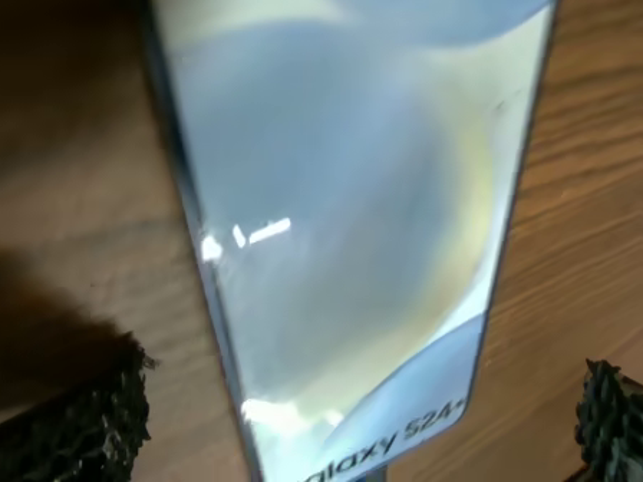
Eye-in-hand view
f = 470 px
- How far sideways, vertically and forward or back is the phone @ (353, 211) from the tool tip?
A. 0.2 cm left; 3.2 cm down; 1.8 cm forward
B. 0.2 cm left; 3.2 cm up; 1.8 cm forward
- B
